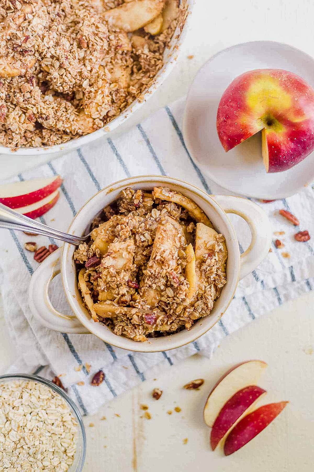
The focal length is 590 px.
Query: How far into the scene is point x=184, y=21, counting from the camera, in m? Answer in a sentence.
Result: The camera is 0.457 metres from point x=184, y=21.
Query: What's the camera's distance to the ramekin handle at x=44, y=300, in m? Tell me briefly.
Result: 0.420 metres.
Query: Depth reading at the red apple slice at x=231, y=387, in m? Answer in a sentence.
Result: That's 0.506 metres.
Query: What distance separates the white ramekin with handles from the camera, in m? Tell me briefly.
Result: Somewhere near 0.424 metres.
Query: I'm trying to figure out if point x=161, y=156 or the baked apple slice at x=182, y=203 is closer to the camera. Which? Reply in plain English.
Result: The baked apple slice at x=182, y=203, by the look of it.
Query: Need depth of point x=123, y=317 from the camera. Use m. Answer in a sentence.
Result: It's roughly 0.405 metres from the lens.
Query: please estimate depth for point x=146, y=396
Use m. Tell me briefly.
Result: About 0.516 metres from the camera.
